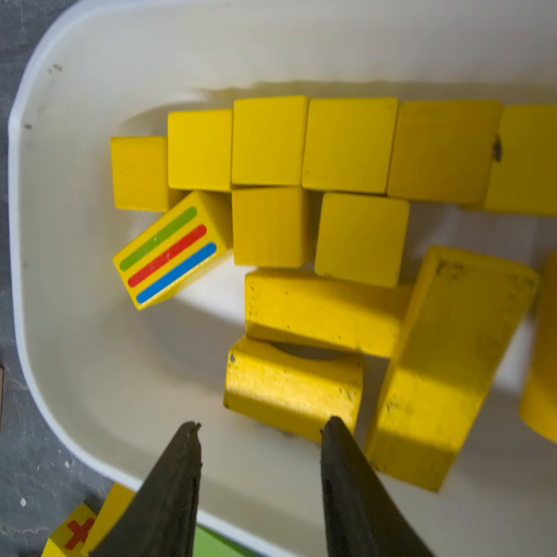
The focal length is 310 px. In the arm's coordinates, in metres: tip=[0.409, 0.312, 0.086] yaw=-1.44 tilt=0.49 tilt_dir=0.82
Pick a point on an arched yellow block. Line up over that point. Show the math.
Arched yellow block: pixel (293, 386)
Going straight down, the gripper lands at: (289, 386)
Offset right in the picture ≈ 0.001 m
Offset up in the picture ≈ 0.000 m
Picture right, in the arm's axes = (cos(yaw), sin(yaw)) = (cos(-1.44), sin(-1.44)) = (0.130, -0.991)
Picture up, in the arm's axes = (-sin(yaw), cos(yaw)) = (0.991, 0.130)
Move = offset right * picture right + offset up * picture up = 0.001 * (0.130, -0.991) + 0.000 * (0.991, 0.130) = (0.000, -0.001) m
Goal = tip + move = (0.409, 0.312) + (0.000, -0.001) = (0.409, 0.311) m
Distance to move = sqrt(0.000^2 + (-0.001)^2) = 0.001 m
Lined up before the move (within 0.02 m)? 0.001 < 0.02, so yes
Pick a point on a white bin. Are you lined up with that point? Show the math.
White bin: pixel (21, 242)
Going straight down, the gripper lands at: (289, 386)
Offset right in the picture ≈ -0.112 m
Offset up in the picture ≈ 0.057 m
Picture right, in the arm's axes = (cos(yaw), sin(yaw)) = (cos(-1.44), sin(-1.44)) = (0.130, -0.991)
Picture up, in the arm's axes = (-sin(yaw), cos(yaw)) = (0.991, 0.130)
Move = offset right * picture right + offset up * picture up = -0.112 * (0.130, -0.991) + 0.057 * (0.991, 0.130) = (0.042, 0.118) m
Goal = tip + move = (0.409, 0.312) + (0.042, 0.118) = (0.451, 0.430) m
Distance to move = sqrt(0.042^2 + 0.118^2) = 0.125 m
Lined up (within 0.02 m)? 0.125 >= 0.02, so no
